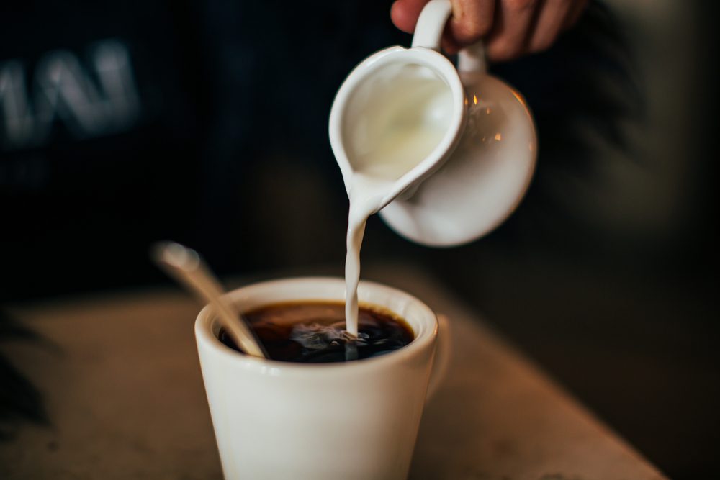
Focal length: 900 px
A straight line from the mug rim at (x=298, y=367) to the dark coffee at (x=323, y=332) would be 5.6 centimetres long.
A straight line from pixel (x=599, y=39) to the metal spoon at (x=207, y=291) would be 28.6 centimetres long.
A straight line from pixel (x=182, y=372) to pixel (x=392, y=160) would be 16.0 centimetres long.
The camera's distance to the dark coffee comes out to 34.5 centimetres.
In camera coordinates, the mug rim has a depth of 29.0 centimetres.
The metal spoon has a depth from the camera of 30.0 centimetres.
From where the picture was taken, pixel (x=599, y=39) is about 48.4 centimetres away.
